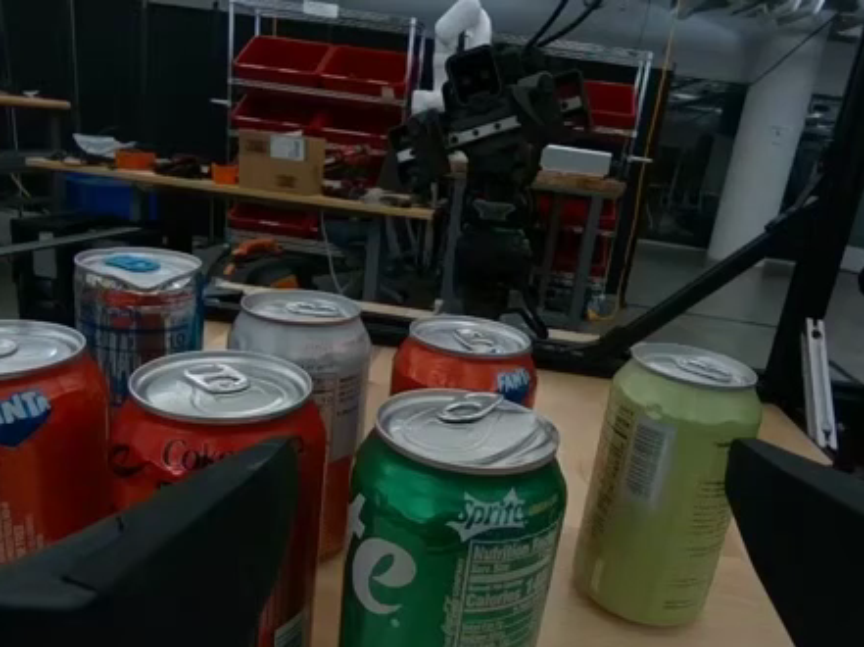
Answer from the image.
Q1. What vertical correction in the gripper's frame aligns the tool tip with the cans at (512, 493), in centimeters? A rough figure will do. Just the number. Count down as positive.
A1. 4

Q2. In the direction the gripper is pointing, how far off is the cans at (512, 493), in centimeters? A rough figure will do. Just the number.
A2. 6

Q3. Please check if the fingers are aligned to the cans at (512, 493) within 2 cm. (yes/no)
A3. No.

